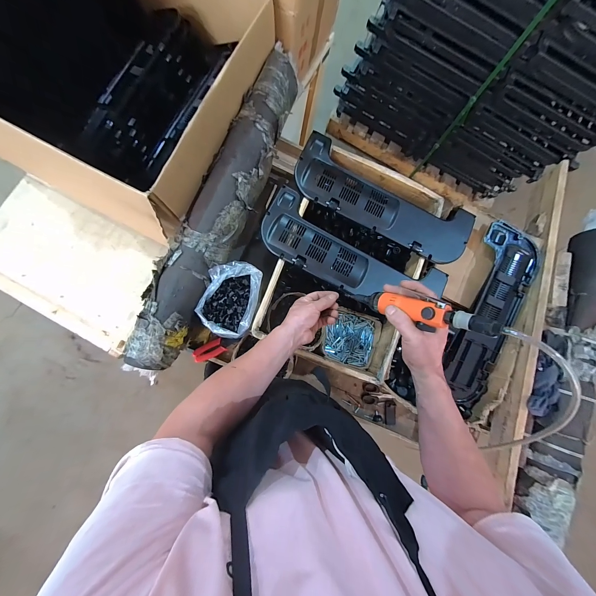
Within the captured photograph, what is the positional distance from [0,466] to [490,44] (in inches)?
115.92

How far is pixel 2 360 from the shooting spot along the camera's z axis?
1.344 m

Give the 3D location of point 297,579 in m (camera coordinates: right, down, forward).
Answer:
(0.000, 0.215, 0.199)

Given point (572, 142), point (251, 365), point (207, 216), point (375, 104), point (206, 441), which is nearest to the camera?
point (206, 441)

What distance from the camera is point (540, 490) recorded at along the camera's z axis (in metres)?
0.654

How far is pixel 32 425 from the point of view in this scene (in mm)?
1460

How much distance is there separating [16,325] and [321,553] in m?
1.944

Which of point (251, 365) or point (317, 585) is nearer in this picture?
point (317, 585)

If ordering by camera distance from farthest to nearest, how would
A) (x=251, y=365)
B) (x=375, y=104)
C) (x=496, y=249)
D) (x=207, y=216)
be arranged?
(x=375, y=104) > (x=496, y=249) > (x=207, y=216) > (x=251, y=365)

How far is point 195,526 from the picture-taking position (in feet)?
0.726

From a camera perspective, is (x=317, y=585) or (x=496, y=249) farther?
(x=496, y=249)

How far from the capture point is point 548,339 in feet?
2.339

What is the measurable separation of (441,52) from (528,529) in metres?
1.423

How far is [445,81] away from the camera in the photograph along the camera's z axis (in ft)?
3.557

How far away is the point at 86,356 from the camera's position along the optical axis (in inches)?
54.33

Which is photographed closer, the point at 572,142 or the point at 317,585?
the point at 317,585

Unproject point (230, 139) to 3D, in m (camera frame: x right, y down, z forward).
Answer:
(-0.165, -0.385, 0.633)

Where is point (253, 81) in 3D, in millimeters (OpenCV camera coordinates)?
(-112, -544, 651)

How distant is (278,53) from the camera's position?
652 millimetres

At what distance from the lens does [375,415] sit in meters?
0.837

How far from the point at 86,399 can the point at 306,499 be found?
5.300ft

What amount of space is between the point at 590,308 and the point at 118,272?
1.347 m

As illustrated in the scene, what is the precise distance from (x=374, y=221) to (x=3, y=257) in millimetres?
1040
